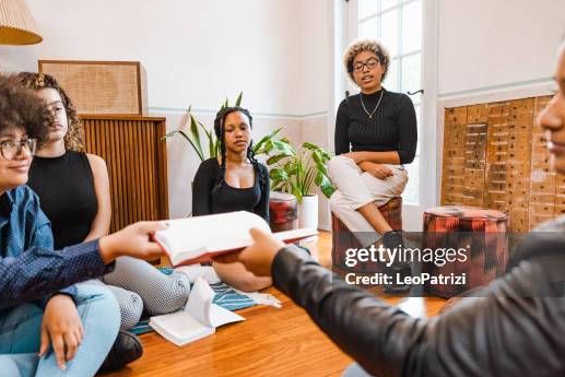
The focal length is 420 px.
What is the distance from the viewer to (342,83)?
3612 mm

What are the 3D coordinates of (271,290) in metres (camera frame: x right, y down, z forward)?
(-0.05, 0.50, 2.04)

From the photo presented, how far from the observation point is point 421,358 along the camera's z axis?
0.47m

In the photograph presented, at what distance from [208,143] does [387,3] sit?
1.79m

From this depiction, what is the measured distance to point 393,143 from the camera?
95.8 inches

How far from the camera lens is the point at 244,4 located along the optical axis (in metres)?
3.62

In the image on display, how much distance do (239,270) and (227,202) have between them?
1.28ft

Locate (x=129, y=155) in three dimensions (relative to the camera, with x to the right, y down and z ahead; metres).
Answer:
(-0.92, -0.20, 2.47)

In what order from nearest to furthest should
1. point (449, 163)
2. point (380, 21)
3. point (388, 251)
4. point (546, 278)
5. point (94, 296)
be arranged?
point (546, 278) → point (94, 296) → point (388, 251) → point (449, 163) → point (380, 21)

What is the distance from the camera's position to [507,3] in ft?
7.73

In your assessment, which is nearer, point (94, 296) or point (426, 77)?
point (94, 296)

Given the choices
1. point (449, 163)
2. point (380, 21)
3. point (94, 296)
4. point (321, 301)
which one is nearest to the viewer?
point (321, 301)

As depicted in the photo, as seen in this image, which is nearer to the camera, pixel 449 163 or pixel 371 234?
pixel 371 234

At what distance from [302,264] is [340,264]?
6.28 feet

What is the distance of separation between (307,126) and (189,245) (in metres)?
3.23

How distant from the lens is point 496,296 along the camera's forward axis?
0.47 meters

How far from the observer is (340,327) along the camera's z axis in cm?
54

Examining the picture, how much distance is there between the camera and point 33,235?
1196mm

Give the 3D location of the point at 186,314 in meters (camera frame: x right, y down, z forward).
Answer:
(-0.40, 0.52, 1.70)

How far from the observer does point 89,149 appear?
93.5 inches

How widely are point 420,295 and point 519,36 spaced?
4.98ft

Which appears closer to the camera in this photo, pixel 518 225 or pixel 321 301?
pixel 321 301

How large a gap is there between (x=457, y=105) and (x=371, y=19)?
1185mm
